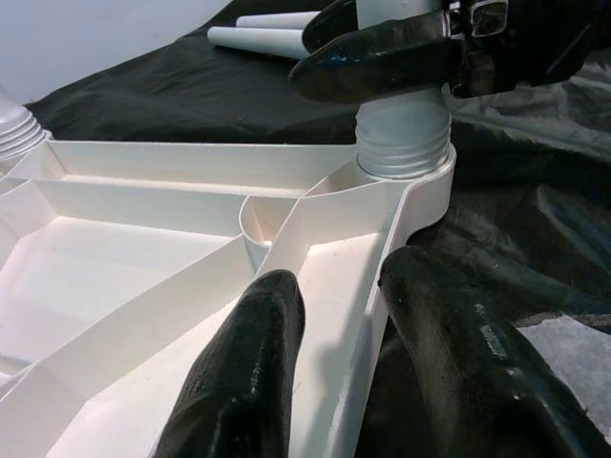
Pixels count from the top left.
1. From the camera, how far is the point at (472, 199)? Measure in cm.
21.6 centimetres
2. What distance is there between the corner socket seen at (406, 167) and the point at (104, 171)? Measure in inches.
9.0 inches
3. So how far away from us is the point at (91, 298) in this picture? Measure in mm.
208 millimetres
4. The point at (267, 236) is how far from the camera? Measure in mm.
205 millimetres
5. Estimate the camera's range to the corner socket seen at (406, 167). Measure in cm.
18.4 centimetres
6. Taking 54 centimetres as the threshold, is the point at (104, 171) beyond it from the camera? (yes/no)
No
